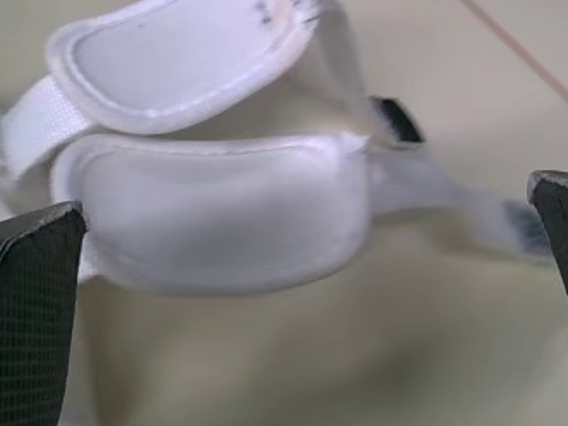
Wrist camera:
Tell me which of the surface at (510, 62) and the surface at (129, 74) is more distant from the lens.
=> I'd go with the surface at (510, 62).
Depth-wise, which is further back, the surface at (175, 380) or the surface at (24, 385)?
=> The surface at (175, 380), by depth.
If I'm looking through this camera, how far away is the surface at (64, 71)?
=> Close to 0.152 meters.
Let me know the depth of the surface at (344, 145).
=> 0.152 meters.
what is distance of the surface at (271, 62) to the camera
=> Around 0.157 meters.
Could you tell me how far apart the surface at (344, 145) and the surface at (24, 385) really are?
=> Straight line: 0.094 meters.
